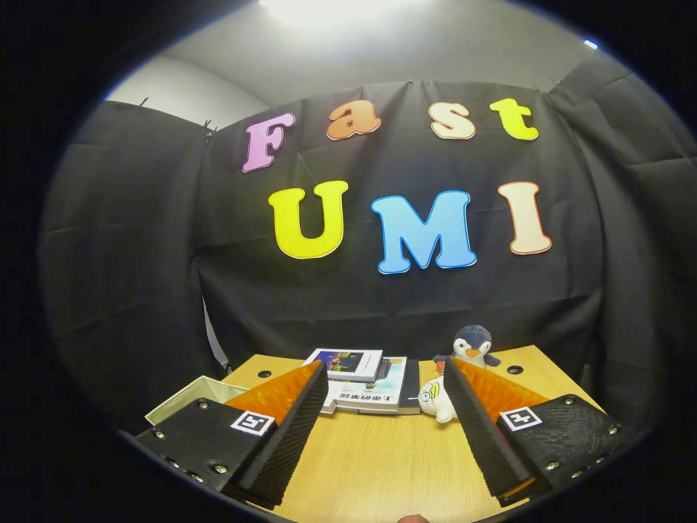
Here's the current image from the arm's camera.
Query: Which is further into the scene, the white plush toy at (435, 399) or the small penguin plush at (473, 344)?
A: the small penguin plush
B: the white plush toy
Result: A: the small penguin plush
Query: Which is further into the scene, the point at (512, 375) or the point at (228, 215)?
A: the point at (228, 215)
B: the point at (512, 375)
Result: A: the point at (228, 215)
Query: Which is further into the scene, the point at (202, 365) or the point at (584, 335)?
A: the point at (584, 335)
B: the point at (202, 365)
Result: B: the point at (202, 365)
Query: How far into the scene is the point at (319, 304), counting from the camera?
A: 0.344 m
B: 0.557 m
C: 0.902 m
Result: C: 0.902 m
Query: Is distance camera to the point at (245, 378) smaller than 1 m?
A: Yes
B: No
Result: A: Yes
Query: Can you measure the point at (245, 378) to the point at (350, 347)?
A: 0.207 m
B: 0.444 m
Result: B: 0.444 m
